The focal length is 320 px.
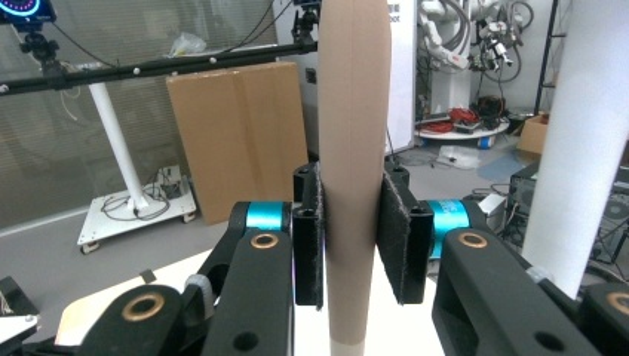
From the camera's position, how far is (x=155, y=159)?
2374 millimetres

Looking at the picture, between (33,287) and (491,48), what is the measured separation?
11.418 ft

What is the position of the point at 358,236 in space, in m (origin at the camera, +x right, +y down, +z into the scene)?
(0.014, 0.019, 0.104)

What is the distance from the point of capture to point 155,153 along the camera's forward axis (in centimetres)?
236.1

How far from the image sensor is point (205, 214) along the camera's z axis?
2004 mm

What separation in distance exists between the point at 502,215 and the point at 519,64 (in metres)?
1.889

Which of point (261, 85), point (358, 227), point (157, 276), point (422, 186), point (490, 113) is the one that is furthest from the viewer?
point (490, 113)

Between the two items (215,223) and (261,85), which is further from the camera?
(215,223)

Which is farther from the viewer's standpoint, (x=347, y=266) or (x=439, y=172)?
(x=439, y=172)

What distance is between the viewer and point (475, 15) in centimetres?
262.0

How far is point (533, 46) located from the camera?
8.862 ft

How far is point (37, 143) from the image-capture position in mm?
2040

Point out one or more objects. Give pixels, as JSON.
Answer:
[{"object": "tan handle", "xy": [353, 149]}]

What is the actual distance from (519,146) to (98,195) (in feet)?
10.333

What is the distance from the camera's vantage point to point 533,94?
2810mm

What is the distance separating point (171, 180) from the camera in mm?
2259

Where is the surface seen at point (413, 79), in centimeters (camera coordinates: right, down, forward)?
(71.6, -71.6, 231.0)

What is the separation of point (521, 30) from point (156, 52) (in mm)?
2929
